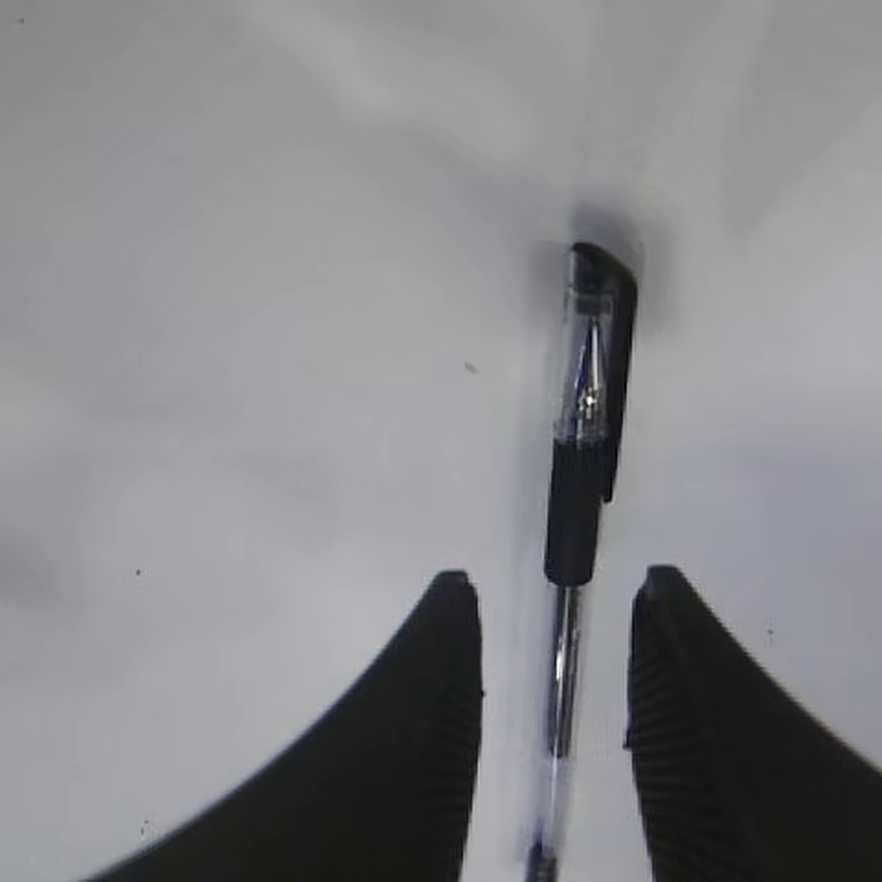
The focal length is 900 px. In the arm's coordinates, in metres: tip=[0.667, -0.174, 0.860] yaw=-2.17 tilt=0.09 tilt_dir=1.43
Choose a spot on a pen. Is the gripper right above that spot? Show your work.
Pen: at (599, 285)
Where the gripper would land: (564, 408)
Offset right in the picture ~ 0.006 m
Offset up in the picture ~ 0.023 m
Picture right, in the arm's axes = (cos(yaw), sin(yaw)) = (cos(-2.17), sin(-2.17)) = (-0.564, -0.826)
Picture up, in the arm's axes = (-sin(yaw), cos(yaw)) = (0.826, -0.564)
Move = offset right * picture right + offset up * picture up = 0.006 * (-0.564, -0.826) + 0.023 * (0.826, -0.564) = (0.016, -0.018) m
New position = tip + move = (0.667, -0.174) + (0.016, -0.018) = (0.683, -0.192) m
Length of the move = sqrt(0.016**2 + (-0.018)**2) = 0.024 m
Lined up (within 0.02 m)? 0.024 >= 0.02, so no
